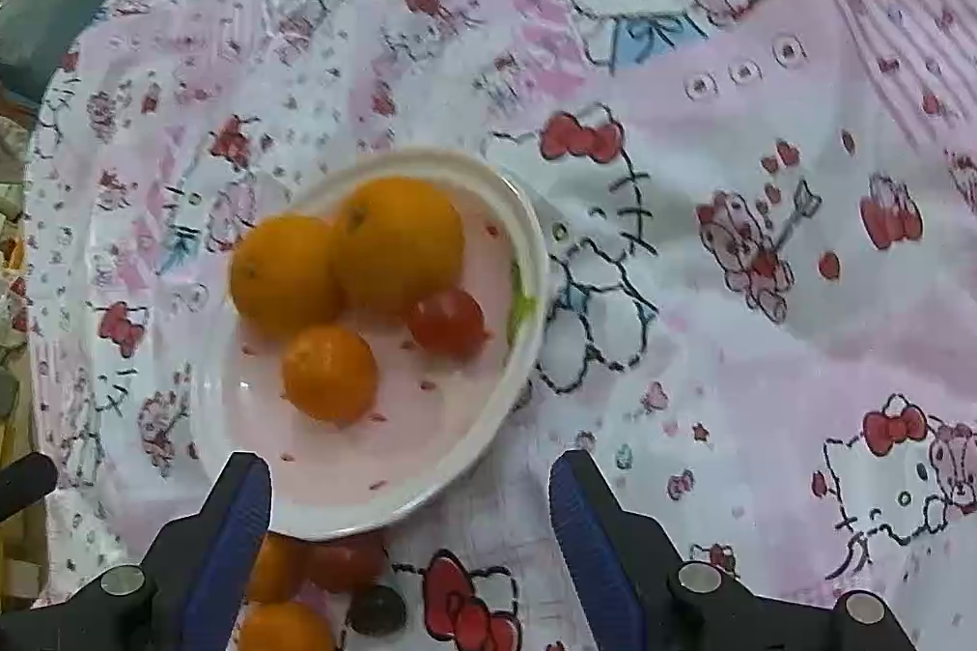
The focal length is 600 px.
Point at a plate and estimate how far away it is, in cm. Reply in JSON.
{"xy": [337, 479], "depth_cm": 25.7}
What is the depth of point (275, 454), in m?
0.282
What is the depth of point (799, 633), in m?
0.062
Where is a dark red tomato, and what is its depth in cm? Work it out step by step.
Location: (444, 322)
Opposite edges: (410, 334), (484, 318)
Apparent size = √((484 − 410)² + (334 − 318)²) = 76 px
Real size ≈ 3.3 cm
Depth = focal length × real size / apparent size = 600 × 3.3 / 76 = 26.1 cm
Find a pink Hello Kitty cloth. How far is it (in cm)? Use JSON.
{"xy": [825, 34], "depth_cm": 18.7}
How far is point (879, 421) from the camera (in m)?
0.152
